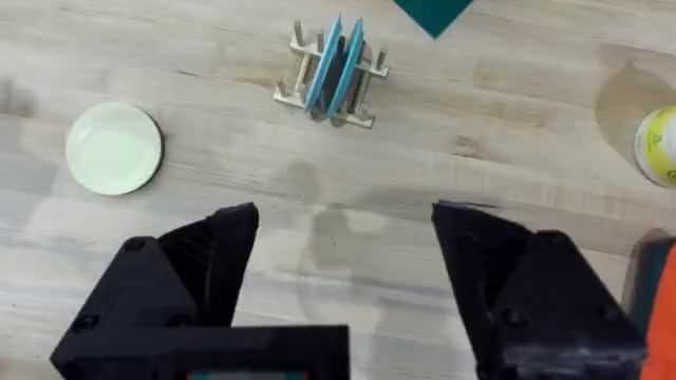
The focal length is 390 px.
Between the light blue plate at (355,40) and the pale cream-yellow plate at (113,144), the one closer to the camera is the light blue plate.
Width-wise, the pale cream-yellow plate at (113,144) comes in at 11.9 cm.
The direct distance between the light blue plate at (355,40) and the pale cream-yellow plate at (113,144) works out to 32.7 cm.
